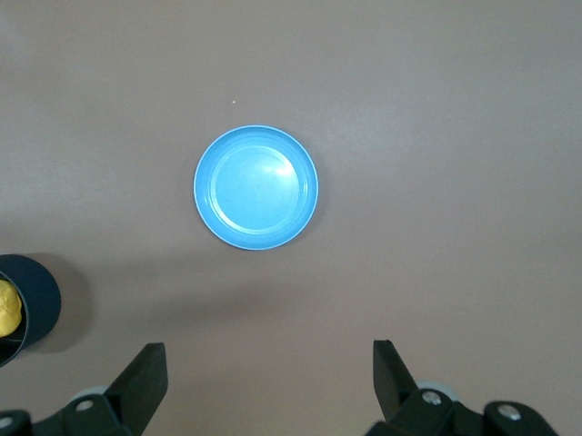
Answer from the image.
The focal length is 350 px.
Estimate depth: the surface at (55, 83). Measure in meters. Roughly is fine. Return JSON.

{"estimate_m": 0.56}

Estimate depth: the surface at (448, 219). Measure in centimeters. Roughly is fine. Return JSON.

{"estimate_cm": 58}

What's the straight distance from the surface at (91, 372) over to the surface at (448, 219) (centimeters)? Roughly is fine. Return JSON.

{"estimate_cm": 66}

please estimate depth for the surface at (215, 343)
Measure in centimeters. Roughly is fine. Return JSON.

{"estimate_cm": 60}

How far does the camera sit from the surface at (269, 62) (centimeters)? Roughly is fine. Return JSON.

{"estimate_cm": 56}

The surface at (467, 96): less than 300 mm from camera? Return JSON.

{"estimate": false}

